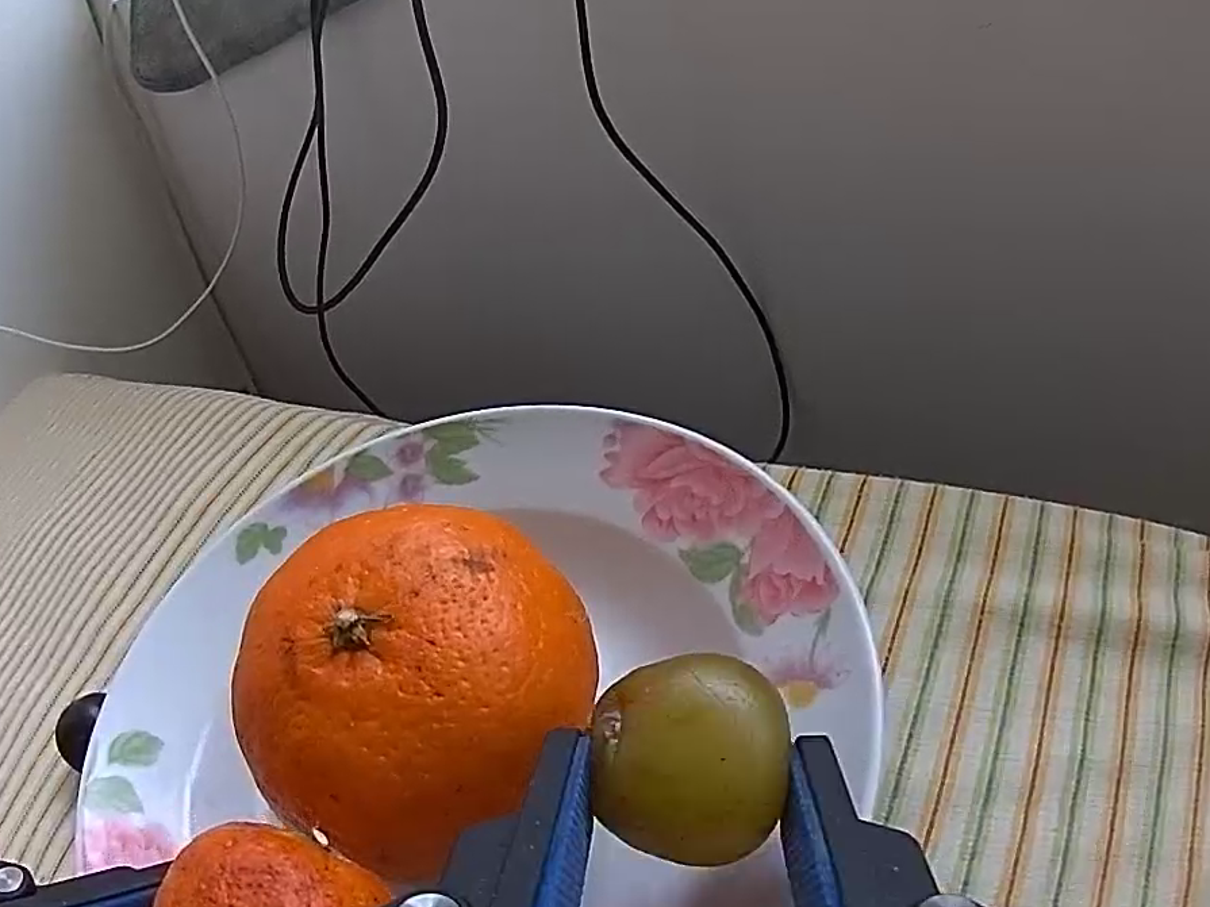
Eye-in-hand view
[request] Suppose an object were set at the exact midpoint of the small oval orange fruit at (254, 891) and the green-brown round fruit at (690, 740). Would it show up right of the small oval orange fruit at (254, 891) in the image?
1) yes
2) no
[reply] 1)
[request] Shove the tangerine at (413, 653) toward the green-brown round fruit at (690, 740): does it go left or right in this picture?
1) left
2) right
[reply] 2)
